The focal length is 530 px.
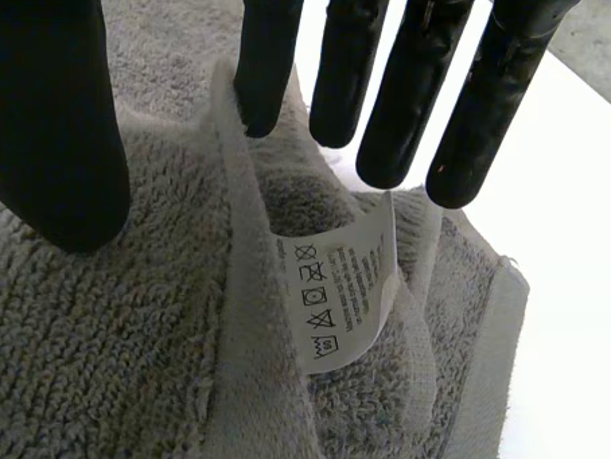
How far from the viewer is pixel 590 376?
0.703 feet

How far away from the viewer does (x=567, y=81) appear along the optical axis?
19.42 inches

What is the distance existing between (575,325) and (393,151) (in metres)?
0.135

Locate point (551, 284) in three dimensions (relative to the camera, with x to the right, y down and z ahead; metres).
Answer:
(0.110, 0.025, 0.243)

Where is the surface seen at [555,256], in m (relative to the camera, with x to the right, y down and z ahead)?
(0.121, 0.013, 0.263)

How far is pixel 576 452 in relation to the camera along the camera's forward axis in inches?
7.22

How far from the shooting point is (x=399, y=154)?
0.503 feet

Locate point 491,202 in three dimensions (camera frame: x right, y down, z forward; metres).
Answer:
(0.093, -0.013, 0.269)

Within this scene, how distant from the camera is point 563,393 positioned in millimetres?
199

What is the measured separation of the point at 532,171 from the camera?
31.9 centimetres

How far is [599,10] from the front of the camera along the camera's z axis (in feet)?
1.653

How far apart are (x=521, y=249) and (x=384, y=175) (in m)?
0.126

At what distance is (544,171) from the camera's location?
328 millimetres

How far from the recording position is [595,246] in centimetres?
29.2
